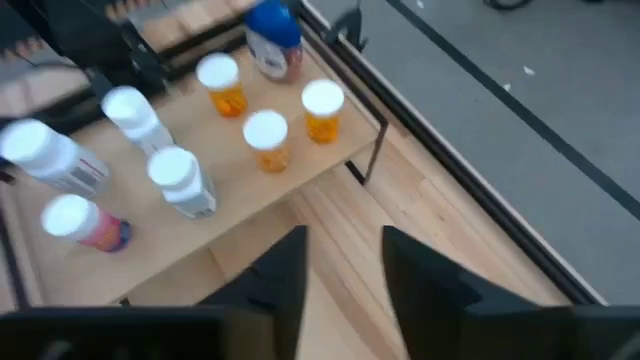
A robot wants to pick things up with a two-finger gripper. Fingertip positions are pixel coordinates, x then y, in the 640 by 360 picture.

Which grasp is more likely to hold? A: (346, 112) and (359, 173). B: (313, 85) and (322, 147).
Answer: B

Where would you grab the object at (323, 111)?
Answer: [[294, 113], [350, 115]]

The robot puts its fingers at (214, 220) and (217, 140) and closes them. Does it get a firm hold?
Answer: No

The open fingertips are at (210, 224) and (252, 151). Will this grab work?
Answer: No

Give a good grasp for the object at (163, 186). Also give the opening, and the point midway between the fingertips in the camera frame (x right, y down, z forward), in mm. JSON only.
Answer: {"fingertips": [[155, 204], [211, 160]], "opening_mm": 68, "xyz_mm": [-134, -1, 325]}

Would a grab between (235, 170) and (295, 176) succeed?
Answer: No

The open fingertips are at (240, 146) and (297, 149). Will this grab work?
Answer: Yes

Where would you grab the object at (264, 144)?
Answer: [[239, 151], [298, 137]]

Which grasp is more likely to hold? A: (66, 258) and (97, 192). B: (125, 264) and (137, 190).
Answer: A

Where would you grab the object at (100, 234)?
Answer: [[68, 253], [106, 198]]

